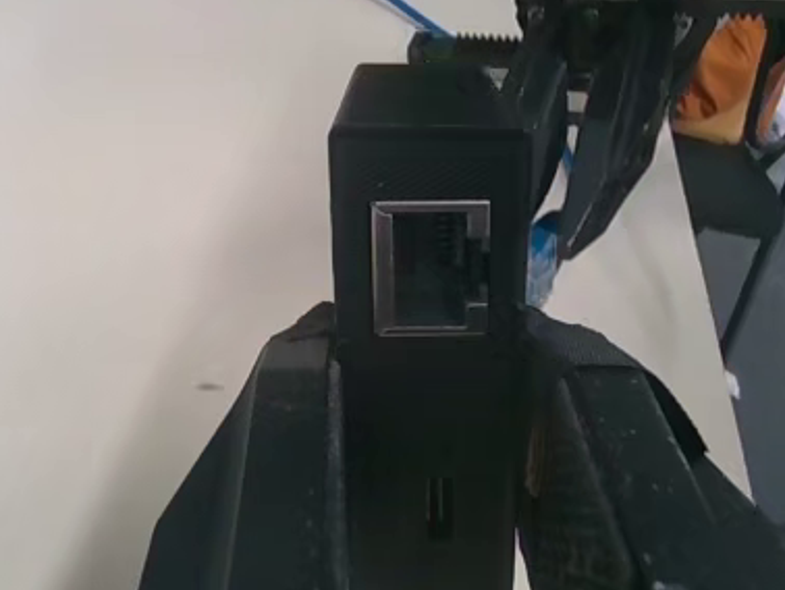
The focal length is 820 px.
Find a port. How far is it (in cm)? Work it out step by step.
Location: (428, 246)
Endpoints: (430, 202), (430, 333)
Span in pixels = 333 − 202 = 131 px
Actual span ≈ 1.4 cm
Depth = focal length × actual span ÷ span in pixels = 820 × 1.4 ÷ 131 = 8.8 cm
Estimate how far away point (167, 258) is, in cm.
24.8
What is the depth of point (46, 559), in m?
0.168
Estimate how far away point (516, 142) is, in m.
0.084
